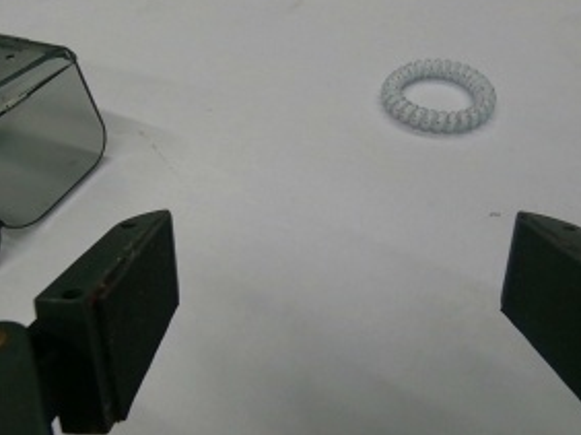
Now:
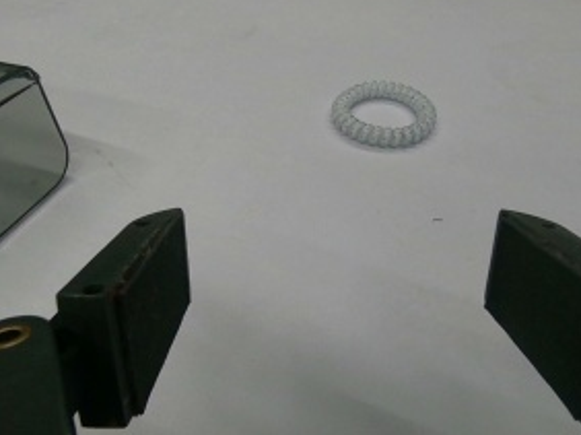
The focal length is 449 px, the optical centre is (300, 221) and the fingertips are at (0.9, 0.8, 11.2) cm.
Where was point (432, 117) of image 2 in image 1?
[490, 99]
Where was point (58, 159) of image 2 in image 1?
[96, 140]
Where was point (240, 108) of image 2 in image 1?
[284, 88]
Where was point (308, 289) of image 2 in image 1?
[351, 285]
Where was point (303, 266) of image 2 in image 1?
[348, 260]
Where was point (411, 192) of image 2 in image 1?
[465, 183]
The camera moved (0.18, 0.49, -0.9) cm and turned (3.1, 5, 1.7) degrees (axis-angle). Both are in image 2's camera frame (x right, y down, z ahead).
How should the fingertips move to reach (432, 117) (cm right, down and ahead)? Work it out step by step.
Same point in image 1: (490, 99)
Lens distortion: small
Corrected for the turn = (490, 99) rotated by (-3.1, -5, -1.7) degrees = (440, 123)
Shift in x = 440 - 432 = 8 px, too small to triangulate
Depth ≈ 22.5 cm
Right of the camera = (x - centre x) · depth / focal length = (432 - 300) · 22.5 / 449 = 6.6 cm
Down from the camera = (y - centre y) · depth / focal length = (117 - 221) · 22.5 / 449 = -5.2 cm
Offset = (right, down, depth) - fingertips = (6.6, -5.2, 22.5) - (0.9, 0.8, 11.2) = (5.7, -6.0, 11.3) cm
Would the fingertips close on that exact spot? no
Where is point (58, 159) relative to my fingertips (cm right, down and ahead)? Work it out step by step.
Same point in image 1: (96, 140)
Lens distortion: small, but the point shifts too little to triangulate reliably
Depth ≈ 19.7 cm
Right of the camera = (x - centre x) · depth / focal length = (58 - 300) · 19.7 / 449 = -10.6 cm
Down from the camera = (y - centre y) · depth / focal length = (159 - 221) · 19.7 / 449 = -2.7 cm
Offset = (right, down, depth) - fingertips = (-10.6, -2.7, 19.7) - (0.9, 0.8, 11.2) = (-11.5, -3.5, 8.5) cm
Would the fingertips close on that exact spot? no
